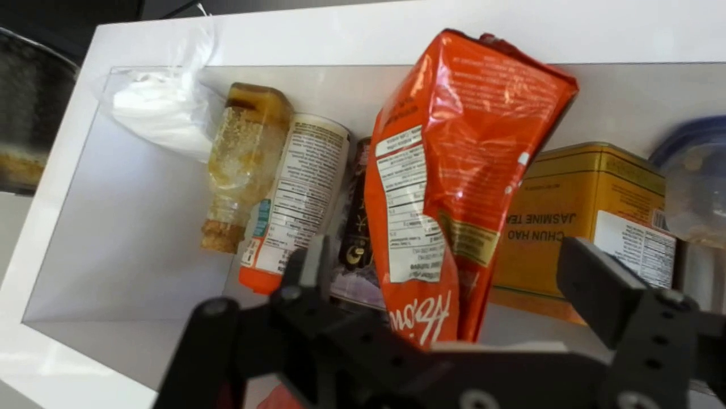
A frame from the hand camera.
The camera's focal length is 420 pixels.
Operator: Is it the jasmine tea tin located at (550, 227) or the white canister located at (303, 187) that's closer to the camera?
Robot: the jasmine tea tin
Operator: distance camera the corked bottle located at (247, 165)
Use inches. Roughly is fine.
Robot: around 12 inches
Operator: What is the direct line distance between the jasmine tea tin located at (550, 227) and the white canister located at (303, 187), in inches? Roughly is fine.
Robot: around 7 inches
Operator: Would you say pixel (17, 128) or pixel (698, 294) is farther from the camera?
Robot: pixel (17, 128)
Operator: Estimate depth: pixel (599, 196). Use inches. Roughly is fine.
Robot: around 10 inches
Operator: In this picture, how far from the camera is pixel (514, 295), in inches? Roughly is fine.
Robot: around 11 inches
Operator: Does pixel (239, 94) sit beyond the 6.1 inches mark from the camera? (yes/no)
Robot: yes
